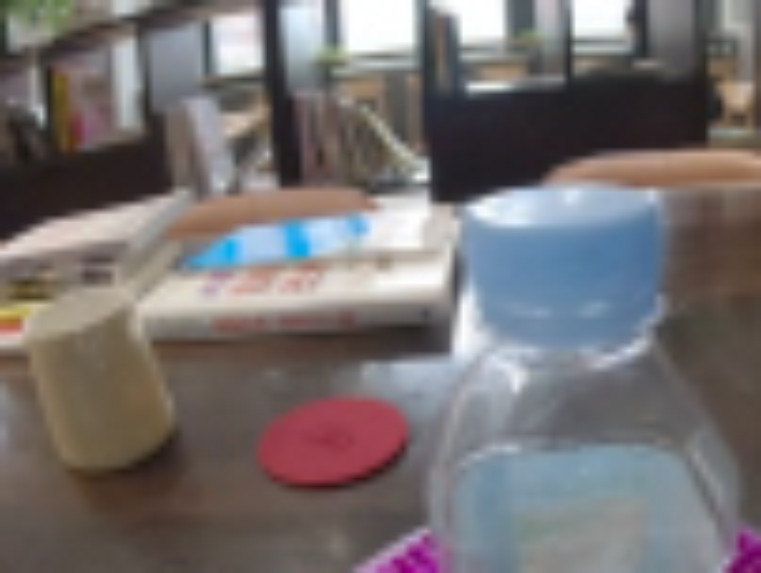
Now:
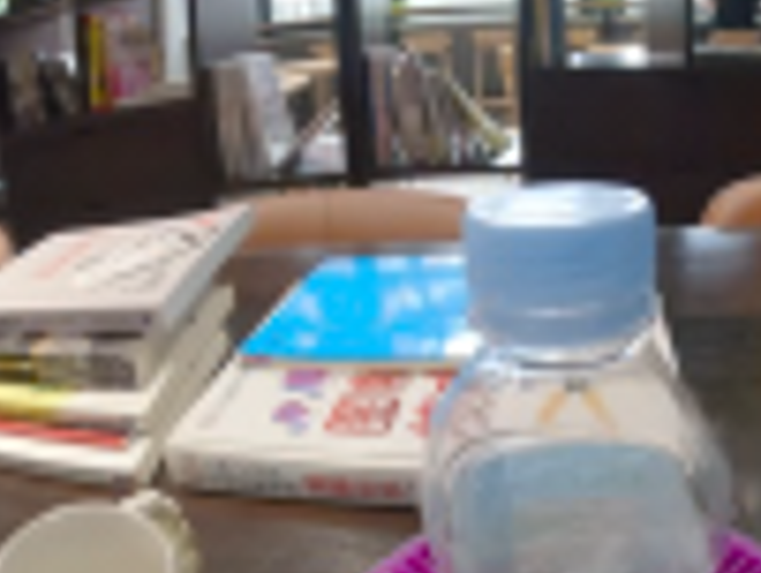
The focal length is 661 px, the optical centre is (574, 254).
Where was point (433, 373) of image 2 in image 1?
[300, 267]
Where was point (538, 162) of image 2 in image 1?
[443, 182]
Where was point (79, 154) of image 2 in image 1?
[48, 193]
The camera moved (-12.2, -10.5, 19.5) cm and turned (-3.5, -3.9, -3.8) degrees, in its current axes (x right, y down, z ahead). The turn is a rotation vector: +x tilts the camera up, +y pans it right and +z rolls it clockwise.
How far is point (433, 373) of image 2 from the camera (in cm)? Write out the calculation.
Match in image 1: (300, 267)
Lens distortion: too large to triangulate
Depth by eye ≈ 36.9 cm
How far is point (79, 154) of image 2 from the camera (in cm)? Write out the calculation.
Match in image 1: (48, 193)
Lens distortion: too large to triangulate
Depth by eye ≈ 129.9 cm
